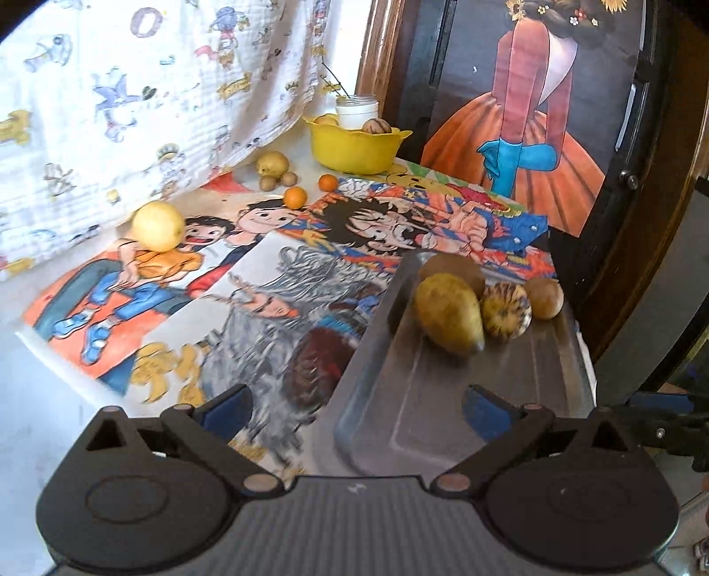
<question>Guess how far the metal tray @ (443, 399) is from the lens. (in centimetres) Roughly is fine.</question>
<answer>22</answer>
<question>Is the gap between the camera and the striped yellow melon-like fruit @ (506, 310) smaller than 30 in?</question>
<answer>Yes</answer>
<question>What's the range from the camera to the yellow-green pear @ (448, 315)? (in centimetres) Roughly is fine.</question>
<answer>24</answer>
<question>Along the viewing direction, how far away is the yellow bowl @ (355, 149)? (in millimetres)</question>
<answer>548</answer>
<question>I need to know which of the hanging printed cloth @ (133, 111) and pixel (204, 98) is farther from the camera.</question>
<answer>pixel (204, 98)</answer>
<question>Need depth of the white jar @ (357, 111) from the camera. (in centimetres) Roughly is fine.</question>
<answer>53</answer>
